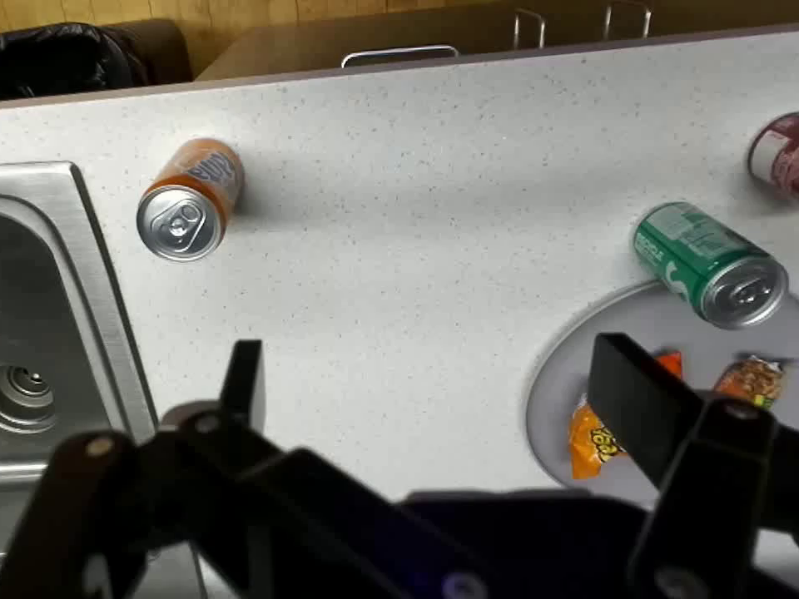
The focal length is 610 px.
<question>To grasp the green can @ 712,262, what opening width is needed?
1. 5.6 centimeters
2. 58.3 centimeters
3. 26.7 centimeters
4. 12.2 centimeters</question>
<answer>1</answer>
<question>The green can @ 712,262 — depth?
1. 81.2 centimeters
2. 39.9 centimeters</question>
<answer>2</answer>
